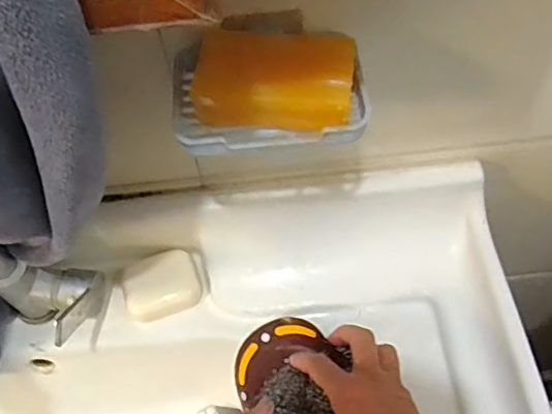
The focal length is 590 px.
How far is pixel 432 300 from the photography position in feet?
1.89

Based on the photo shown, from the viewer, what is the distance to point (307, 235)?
0.59m

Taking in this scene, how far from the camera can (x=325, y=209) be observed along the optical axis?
1.897 ft

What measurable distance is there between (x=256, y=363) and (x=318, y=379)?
99mm

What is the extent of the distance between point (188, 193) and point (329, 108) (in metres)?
0.25

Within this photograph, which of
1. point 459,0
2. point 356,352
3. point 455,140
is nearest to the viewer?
point 459,0

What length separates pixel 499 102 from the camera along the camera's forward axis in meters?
0.51

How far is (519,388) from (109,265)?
401mm

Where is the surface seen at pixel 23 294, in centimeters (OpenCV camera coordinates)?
(-23.6, 8.2, 55.1)

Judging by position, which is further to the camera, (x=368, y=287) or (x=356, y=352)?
(x=368, y=287)

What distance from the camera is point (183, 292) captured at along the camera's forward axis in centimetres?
58.7

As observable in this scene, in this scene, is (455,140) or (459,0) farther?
(455,140)

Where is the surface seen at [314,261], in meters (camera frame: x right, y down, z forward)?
(0.039, 0.054, 0.591)

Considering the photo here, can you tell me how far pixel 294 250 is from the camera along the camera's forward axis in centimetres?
59.1

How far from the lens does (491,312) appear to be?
1.792 feet

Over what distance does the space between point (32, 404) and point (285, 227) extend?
13.85 inches

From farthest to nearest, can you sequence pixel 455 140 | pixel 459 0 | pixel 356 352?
pixel 455 140 → pixel 356 352 → pixel 459 0

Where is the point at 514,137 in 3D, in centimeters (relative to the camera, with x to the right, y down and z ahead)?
(22.3, -6.5, 55.1)

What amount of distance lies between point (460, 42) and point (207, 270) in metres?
0.32

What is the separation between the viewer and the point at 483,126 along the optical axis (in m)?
0.54

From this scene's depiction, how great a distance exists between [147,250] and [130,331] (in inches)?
3.25

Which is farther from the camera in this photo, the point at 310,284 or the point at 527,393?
the point at 310,284

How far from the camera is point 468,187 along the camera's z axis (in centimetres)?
57.3
